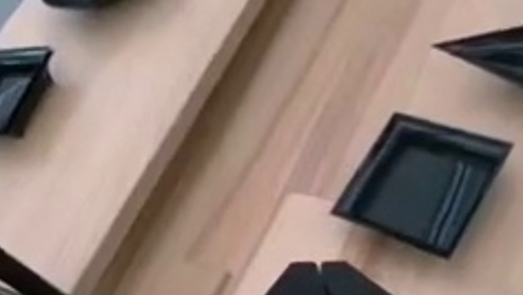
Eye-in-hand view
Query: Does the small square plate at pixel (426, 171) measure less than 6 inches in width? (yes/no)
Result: Yes
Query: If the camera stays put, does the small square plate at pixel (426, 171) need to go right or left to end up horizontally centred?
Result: Left
